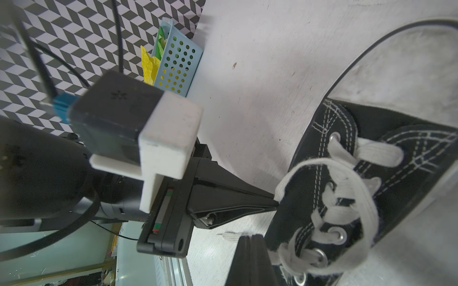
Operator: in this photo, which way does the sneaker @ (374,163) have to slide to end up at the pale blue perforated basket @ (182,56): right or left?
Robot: Left.
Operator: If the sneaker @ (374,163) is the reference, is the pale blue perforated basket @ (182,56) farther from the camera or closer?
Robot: Farther.
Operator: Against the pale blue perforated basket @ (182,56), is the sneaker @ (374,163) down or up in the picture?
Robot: Down.
